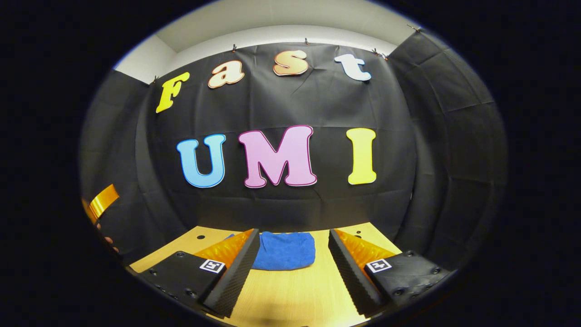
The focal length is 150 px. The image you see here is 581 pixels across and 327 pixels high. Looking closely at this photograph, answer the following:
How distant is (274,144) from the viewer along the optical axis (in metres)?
0.67

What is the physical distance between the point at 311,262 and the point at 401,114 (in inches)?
39.46

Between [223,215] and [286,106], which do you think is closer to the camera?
[286,106]

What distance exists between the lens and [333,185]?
69.0 centimetres

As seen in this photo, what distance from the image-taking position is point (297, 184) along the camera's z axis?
693 mm

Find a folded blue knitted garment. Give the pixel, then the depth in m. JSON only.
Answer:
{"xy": [285, 250], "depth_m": 0.557}

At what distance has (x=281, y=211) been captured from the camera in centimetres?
72.9

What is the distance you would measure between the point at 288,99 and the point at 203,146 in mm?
531

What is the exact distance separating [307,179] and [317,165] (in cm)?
9.1

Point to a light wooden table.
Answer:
(291, 294)

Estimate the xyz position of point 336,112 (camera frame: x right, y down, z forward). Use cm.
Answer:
(22.3, -30.9, 65.4)

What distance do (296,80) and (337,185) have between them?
66.2cm

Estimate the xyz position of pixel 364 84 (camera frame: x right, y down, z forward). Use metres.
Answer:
(0.432, -0.554, 0.641)

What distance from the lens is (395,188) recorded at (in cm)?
67.1

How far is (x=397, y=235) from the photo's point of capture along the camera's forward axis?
0.68 metres

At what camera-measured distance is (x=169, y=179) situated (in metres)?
0.65

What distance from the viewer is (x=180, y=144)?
0.64 metres

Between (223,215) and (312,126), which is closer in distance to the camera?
(312,126)

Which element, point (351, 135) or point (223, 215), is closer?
point (351, 135)
